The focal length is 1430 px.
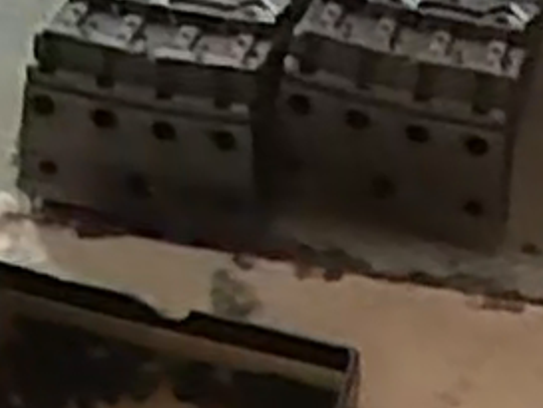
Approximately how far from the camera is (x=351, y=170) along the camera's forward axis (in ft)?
1.671

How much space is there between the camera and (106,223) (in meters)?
0.532

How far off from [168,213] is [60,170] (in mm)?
41

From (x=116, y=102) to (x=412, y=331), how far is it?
0.432 feet

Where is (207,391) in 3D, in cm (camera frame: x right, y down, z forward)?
(-2.1, 6.4, 49.7)

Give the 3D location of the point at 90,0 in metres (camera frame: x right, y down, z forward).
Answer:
(-0.064, -0.072, 0.516)

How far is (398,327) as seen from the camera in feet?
1.676

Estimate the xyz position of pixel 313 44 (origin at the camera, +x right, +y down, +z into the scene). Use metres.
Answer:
(0.014, -0.055, 0.494)

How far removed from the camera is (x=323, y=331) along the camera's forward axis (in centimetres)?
51.3

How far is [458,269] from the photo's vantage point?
0.517m

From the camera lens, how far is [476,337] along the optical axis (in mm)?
509

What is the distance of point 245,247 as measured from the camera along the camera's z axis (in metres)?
0.529

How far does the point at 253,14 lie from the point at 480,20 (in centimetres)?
8.2

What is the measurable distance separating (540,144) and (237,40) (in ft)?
0.427

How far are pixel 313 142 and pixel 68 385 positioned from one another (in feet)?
0.386

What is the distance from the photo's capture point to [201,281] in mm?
521

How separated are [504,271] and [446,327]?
3.0cm

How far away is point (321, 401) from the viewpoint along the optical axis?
49.2 centimetres
